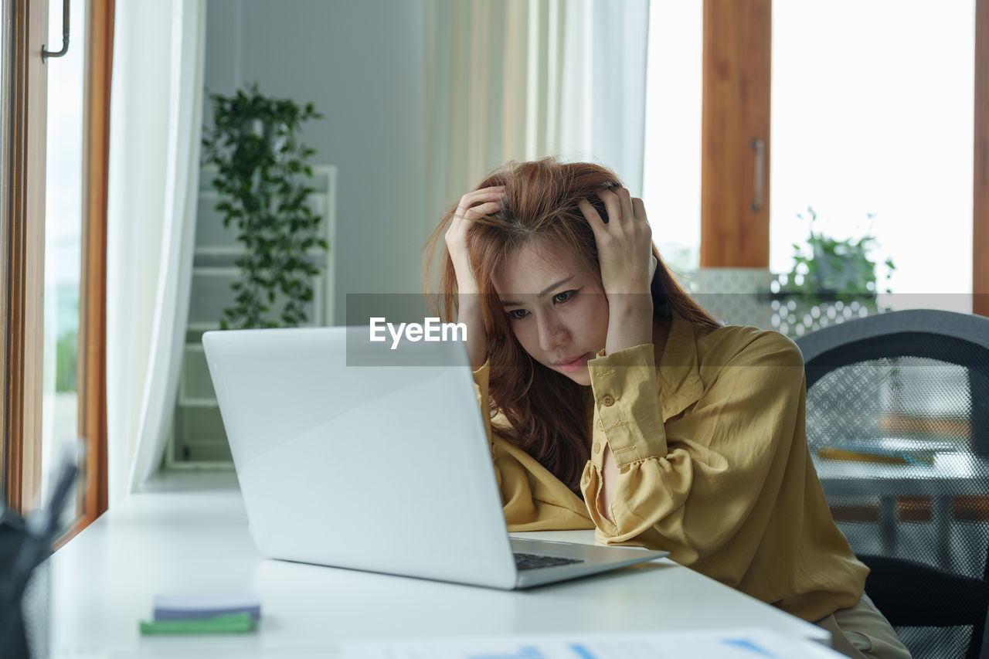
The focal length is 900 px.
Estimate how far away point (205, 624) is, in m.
0.609
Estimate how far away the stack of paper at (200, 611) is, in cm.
61.7
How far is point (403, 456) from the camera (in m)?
0.732
